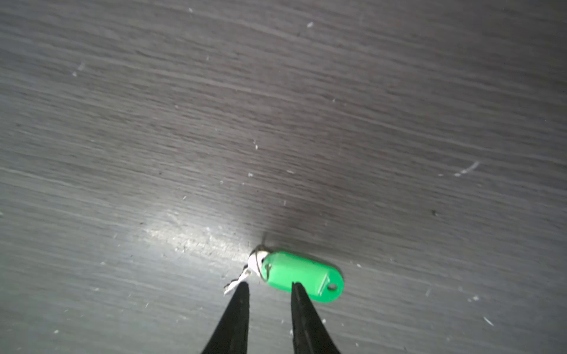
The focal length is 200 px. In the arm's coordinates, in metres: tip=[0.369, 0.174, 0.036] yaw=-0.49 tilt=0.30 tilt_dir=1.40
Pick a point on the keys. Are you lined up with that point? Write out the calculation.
Keys: at (302, 275)
Where the gripper would land: (272, 266)
Offset right in the image ≈ 0.018 m
Offset up in the image ≈ -0.005 m
Image right, in the arm's axes = (cos(yaw), sin(yaw)) = (cos(-0.49), sin(-0.49)) = (0.882, -0.471)
Image up, in the arm's axes = (-sin(yaw), cos(yaw)) = (0.471, 0.882)
Move = offset right · image right + offset up · image up = 0.018 · (0.882, -0.471) + (-0.005) · (0.471, 0.882) = (0.014, -0.013) m
Target = tip + move = (0.369, 0.174) + (0.014, -0.013) = (0.383, 0.161) m
Length of the move = √(0.014² + (-0.013)²) = 0.019 m
Lined up (within 0.02 m)? 0.019 < 0.02, so yes
